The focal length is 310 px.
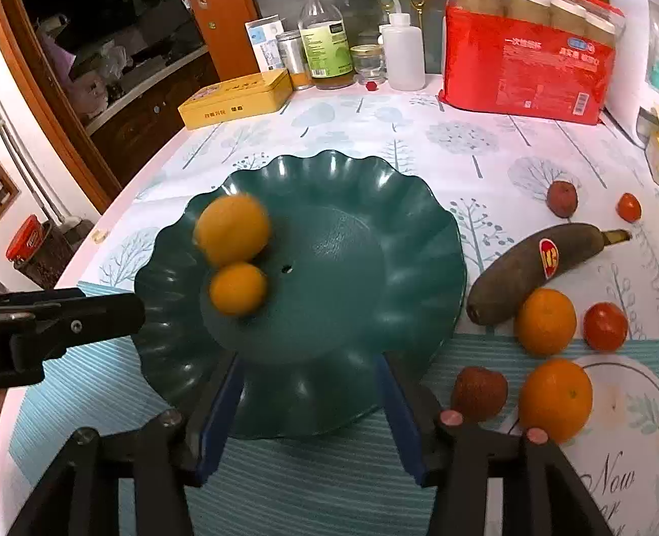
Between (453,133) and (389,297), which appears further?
(453,133)

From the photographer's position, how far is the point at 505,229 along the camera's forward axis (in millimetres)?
219

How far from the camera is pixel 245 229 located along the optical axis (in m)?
0.20

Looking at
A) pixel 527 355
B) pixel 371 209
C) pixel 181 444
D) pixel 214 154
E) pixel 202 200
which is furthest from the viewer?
pixel 214 154

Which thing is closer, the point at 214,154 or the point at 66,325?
the point at 66,325

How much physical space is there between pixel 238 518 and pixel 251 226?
0.606 feet

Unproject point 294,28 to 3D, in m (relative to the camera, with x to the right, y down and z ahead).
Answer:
(-0.058, -0.457, 0.457)

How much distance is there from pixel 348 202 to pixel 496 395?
0.18 m

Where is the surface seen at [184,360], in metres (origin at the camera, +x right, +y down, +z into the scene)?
(-0.093, 0.060, 0.177)

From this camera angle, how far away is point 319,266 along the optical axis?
219 mm

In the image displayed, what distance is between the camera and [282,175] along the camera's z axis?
276 mm

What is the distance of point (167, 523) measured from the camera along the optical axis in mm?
38

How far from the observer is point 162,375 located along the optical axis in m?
0.16

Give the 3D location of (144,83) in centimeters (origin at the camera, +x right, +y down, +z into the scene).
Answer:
(-84.7, -88.1, 106.4)

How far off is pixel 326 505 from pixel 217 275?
0.523 ft

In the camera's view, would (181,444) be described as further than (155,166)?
No

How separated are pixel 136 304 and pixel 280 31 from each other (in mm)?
569

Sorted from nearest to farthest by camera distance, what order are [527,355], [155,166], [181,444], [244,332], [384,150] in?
[181,444] < [527,355] < [244,332] < [384,150] < [155,166]

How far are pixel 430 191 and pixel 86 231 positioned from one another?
4.556 ft

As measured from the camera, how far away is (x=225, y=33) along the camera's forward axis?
0.47 m

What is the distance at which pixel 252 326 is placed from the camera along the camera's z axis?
0.20 meters

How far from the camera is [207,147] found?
0.40 meters

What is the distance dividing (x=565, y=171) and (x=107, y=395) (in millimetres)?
486
